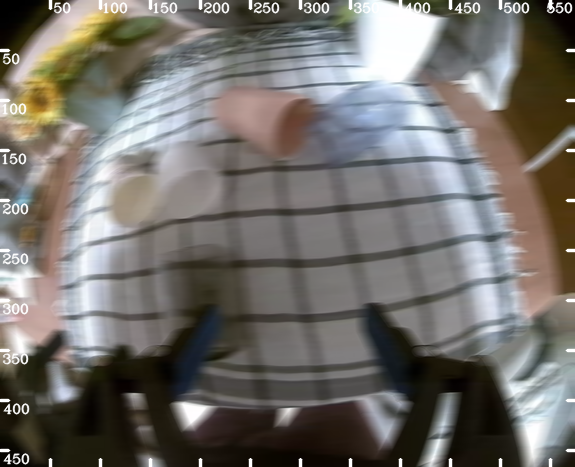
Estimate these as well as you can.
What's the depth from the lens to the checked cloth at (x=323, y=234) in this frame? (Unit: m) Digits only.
0.218

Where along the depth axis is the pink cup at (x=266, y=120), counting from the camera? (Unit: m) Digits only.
0.183

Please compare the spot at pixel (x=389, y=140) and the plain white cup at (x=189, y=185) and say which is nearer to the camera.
plain white cup at (x=189, y=185)

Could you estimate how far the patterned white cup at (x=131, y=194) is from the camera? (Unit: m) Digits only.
0.200

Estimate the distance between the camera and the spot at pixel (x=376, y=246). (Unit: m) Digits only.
0.210

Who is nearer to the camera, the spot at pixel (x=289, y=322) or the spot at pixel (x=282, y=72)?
spot at pixel (x=289, y=322)

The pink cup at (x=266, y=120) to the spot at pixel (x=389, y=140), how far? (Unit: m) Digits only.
0.158

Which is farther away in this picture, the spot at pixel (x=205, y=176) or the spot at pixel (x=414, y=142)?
spot at pixel (x=414, y=142)

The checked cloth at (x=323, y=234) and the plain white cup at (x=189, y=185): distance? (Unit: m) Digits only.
0.140

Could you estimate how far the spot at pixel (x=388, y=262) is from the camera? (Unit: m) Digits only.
0.205

